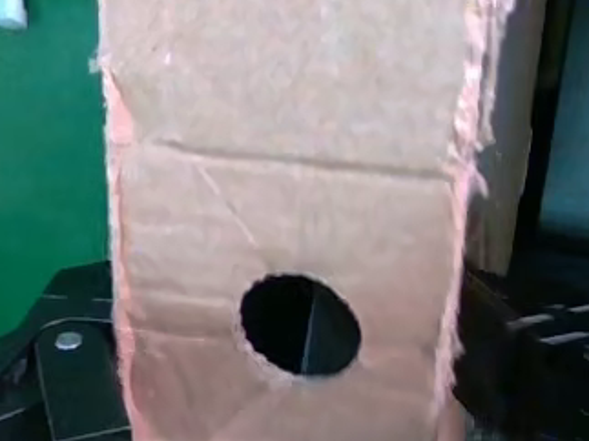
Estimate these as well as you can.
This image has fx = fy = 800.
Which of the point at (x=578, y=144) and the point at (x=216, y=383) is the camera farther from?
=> The point at (x=578, y=144)
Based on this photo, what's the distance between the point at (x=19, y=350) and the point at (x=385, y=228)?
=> ~2.4 inches
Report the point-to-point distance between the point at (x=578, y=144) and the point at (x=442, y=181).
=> ~10.5 inches
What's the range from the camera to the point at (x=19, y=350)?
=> ~4.8 inches
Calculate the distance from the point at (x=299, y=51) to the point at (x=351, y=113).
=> ~0.4 inches
